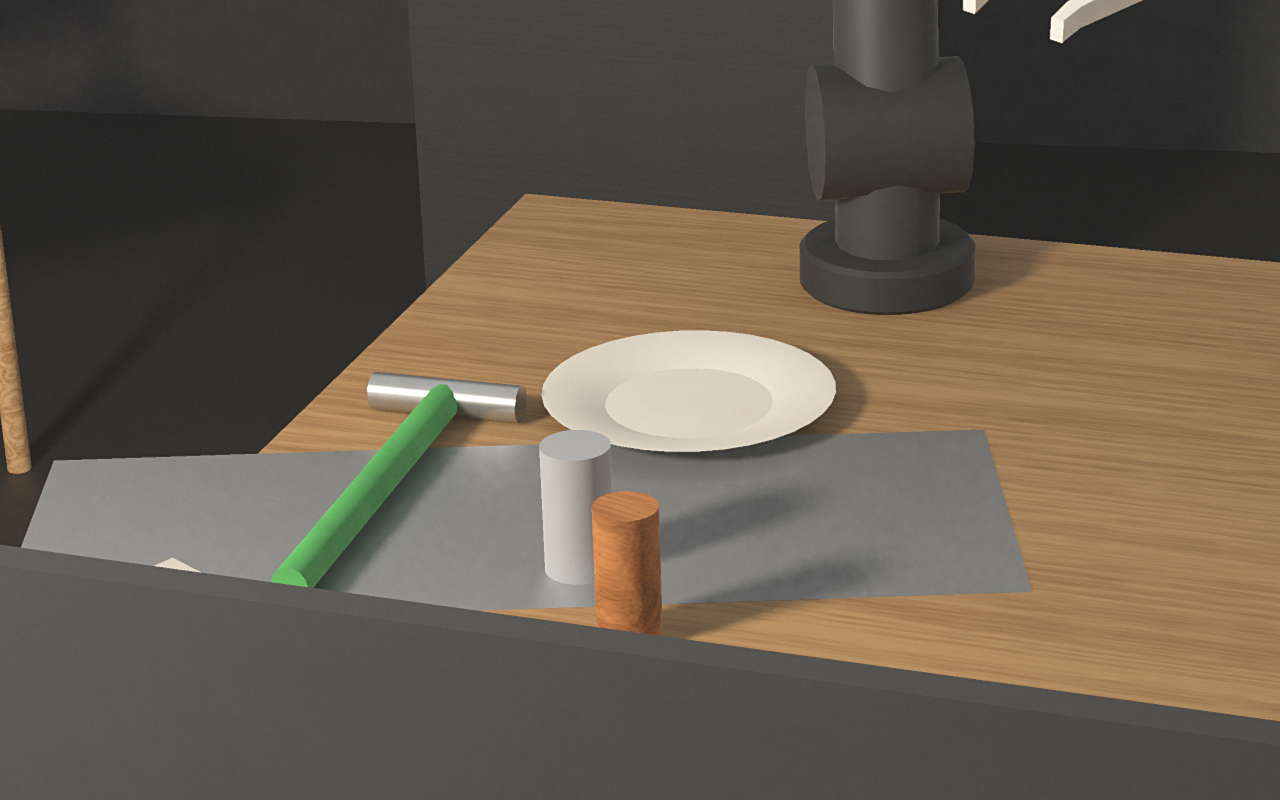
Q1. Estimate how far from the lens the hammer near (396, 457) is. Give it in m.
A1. 2.0 meters

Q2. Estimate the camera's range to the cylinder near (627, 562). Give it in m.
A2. 1.7 meters

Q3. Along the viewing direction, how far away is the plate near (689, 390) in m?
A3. 2.1 meters

